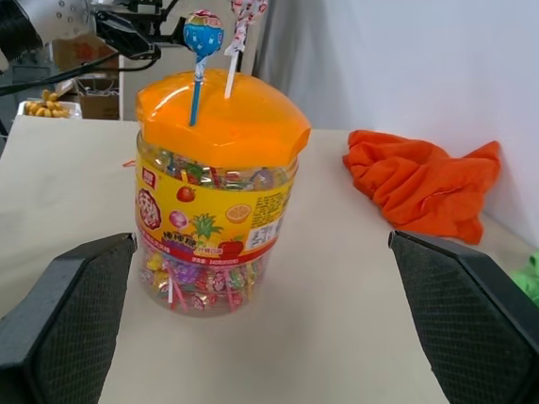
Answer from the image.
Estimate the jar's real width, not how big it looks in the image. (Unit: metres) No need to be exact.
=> 0.13 metres
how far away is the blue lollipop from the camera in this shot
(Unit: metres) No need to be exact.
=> 0.23 metres
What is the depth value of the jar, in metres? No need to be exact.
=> 0.29 metres
